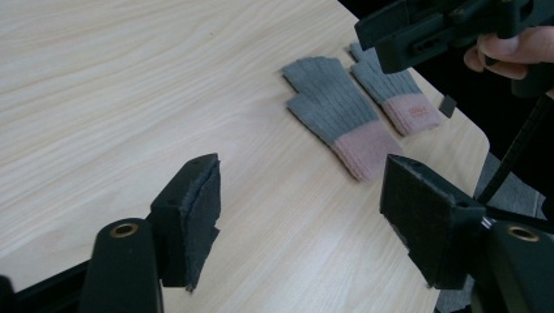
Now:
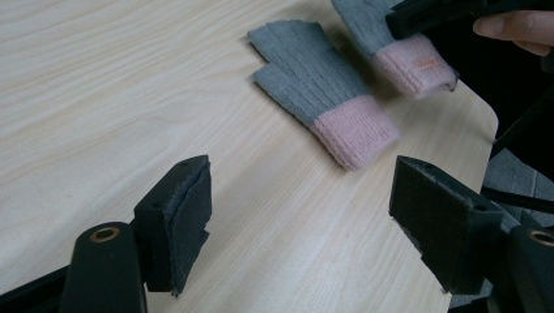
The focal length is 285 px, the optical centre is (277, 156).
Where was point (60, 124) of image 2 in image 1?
[149, 138]
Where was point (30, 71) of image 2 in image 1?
[127, 97]
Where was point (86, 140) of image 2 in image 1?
[168, 150]
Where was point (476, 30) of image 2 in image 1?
moved
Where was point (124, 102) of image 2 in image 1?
[192, 122]
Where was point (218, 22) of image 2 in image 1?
[258, 58]
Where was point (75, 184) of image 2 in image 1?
[162, 183]
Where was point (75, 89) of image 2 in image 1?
[157, 111]
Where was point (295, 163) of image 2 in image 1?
[319, 174]
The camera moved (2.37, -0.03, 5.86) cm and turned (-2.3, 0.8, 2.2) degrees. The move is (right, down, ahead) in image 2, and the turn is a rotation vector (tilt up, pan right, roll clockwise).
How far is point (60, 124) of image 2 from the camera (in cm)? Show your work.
Match in image 1: (149, 138)
Lens distortion: small
Corrected for the turn = (149, 138) rotated by (2.3, -0.8, -2.2) degrees = (143, 131)
Shift in x = 143 - 60 = 83 px
Pixels from centre = 143 - 277 = -134 px
Depth = (focal length * move right - pixels from centre * move ahead) / shift = (285 * 2.37 - (-134) * 5.86) / 83 = (675.45 - (-785.24)) / 83 = 1460.69 / 83 = 17.6 cm
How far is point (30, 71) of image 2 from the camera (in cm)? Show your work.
Match in image 1: (127, 97)
Lens distortion: small
Corrected for the turn = (127, 97) rotated by (2.3, -0.8, -2.2) degrees = (118, 90)
Shift in x = 118 - 30 = 88 px
Pixels from centre = 118 - 277 = -159 px
Depth = (focal length * move right - pixels from centre * move ahead) / shift = (285 * 2.37 - (-159) * 5.86) / 88 = (675.45 - (-931.74)) / 88 = 1607.19 / 88 = 18.3 cm
